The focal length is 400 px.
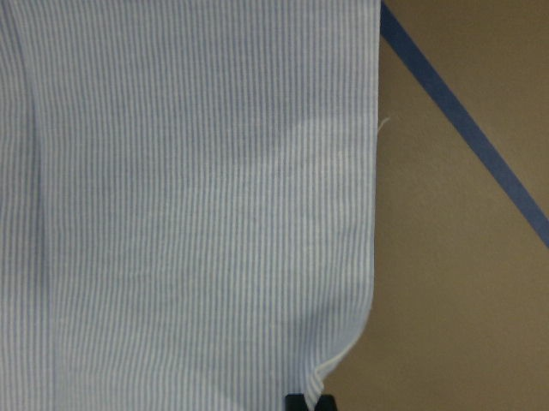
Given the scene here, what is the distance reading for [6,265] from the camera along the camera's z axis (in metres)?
0.195

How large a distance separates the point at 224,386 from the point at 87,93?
0.510 feet

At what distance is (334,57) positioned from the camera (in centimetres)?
18.9

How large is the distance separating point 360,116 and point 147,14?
11.1cm

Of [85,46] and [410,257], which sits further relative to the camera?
[410,257]

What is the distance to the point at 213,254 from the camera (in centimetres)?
19.6

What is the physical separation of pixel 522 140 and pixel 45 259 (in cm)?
26.1

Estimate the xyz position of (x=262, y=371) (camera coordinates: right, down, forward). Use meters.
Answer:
(-0.006, 0.077, 0.183)

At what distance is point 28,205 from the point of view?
198 mm

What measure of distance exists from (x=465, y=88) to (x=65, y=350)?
24.8cm

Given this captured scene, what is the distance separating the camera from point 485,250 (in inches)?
9.08

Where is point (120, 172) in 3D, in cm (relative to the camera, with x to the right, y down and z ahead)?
(-7.7, -1.6, 19.6)

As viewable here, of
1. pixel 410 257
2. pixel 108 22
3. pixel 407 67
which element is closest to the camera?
pixel 108 22

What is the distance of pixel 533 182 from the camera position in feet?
0.737

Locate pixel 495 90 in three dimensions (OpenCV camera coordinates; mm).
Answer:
(117, -61, 210)

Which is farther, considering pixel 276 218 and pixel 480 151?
pixel 480 151

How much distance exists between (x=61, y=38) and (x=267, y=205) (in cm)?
12.6

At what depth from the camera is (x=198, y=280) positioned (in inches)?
7.70

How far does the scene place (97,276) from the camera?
0.657ft

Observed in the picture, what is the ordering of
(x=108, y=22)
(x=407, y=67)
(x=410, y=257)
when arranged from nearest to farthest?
(x=108, y=22) → (x=407, y=67) → (x=410, y=257)

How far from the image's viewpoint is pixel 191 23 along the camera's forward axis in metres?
0.186

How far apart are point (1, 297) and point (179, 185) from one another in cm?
10.4

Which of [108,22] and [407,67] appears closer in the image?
[108,22]
